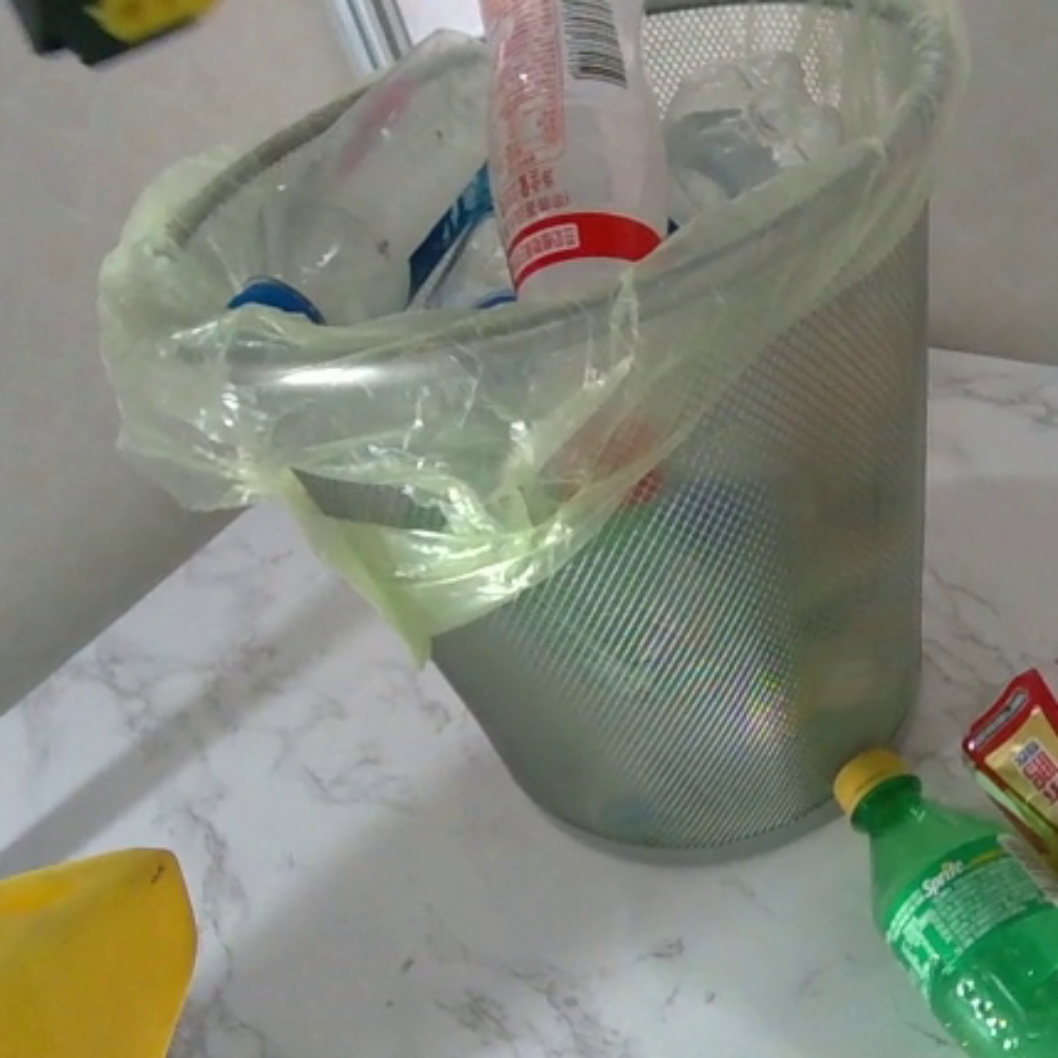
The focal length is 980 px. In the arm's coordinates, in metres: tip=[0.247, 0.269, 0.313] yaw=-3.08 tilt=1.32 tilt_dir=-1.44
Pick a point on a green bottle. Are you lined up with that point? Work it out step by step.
Green bottle: at (977, 933)
Where the gripper would land if lowered vertically: below the image
Offset right in the image ≈ 0.051 m
Offset up in the image ≈ 0.110 m
Image right, in the arm's axes = (cos(yaw), sin(yaw)) = (cos(-3.08), sin(-3.08)) = (-0.998, -0.062)
Image up, in the arm's axes = (-sin(yaw), cos(yaw)) = (0.062, -0.998)
Move = offset right × image right + offset up × image up = 0.051 × (-0.998, -0.062) + 0.110 × (0.062, -0.998) = (-0.044, -0.113) m
Target = tip + move = (0.247, 0.269) + (-0.044, -0.113) = (0.203, 0.156) m
Length of the move = √((-0.044)² + (-0.113)²) = 0.121 m
Lined up (within 0.02 m)? 0.121 ≥ 0.02, so no
